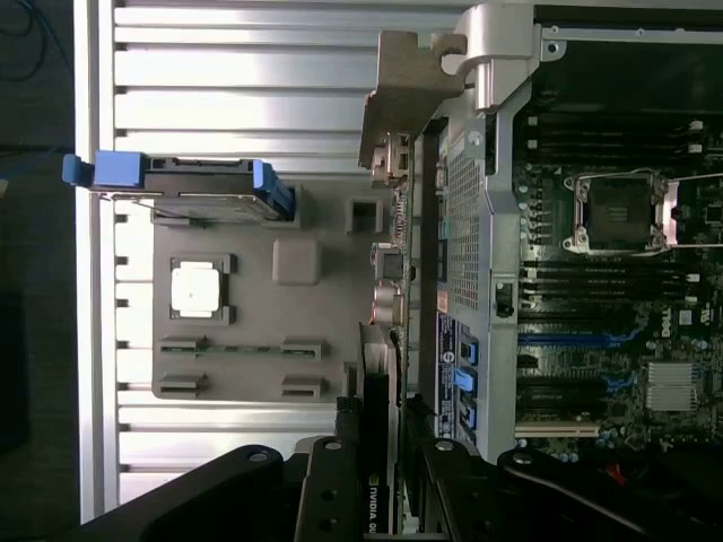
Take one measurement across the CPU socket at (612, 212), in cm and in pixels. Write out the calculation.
Actual size ≈ 8.0 cm
Edge pixels: (574, 212), (663, 213)
Size in the image = √((663 − 574)² + (213 − 212)²) = 89 px
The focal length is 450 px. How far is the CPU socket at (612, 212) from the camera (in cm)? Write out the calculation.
Distance from the camera = focal length × actual size ÷ size in the image = 450 × 8.0 ÷ 89 = 40.4 cm
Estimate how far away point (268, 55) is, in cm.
41.4
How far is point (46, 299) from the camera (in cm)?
130.8
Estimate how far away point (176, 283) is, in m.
0.40
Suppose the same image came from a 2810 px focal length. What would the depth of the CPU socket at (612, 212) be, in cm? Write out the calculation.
Distance from the camera = focal length × actual size ÷ size in the image = 2810 × 8.0 ÷ 89 = 252.6 cm
